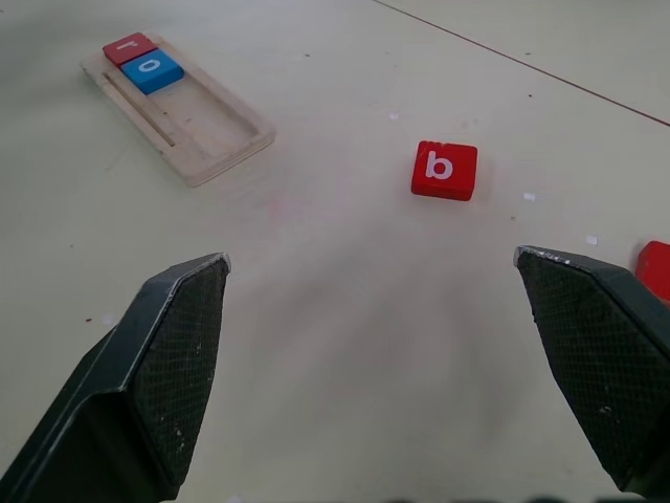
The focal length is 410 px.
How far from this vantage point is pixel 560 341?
0.08 meters

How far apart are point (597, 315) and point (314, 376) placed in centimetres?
10.2

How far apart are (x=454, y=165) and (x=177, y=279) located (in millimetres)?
163

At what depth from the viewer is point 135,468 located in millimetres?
62

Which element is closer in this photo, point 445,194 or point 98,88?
point 445,194

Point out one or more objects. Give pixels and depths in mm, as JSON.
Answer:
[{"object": "wooden tray", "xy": [179, 114], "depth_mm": 258}, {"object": "table", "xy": [345, 346], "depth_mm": 161}]

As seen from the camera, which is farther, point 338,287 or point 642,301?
point 338,287

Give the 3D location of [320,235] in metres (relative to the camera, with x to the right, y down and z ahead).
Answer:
(-0.004, -0.007, 0.199)

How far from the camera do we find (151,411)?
0.06 meters

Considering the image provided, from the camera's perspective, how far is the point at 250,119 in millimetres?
245

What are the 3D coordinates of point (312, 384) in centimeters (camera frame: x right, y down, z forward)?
(-0.6, 4.9, 15.0)

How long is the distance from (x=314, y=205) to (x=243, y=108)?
89mm

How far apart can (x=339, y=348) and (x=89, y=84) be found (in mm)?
272

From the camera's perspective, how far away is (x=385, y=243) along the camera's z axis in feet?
0.63

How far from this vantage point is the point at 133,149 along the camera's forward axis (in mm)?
248

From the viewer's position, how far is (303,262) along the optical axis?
7.46 inches

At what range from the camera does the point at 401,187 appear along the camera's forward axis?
21.2cm

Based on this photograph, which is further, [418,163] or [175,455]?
[418,163]
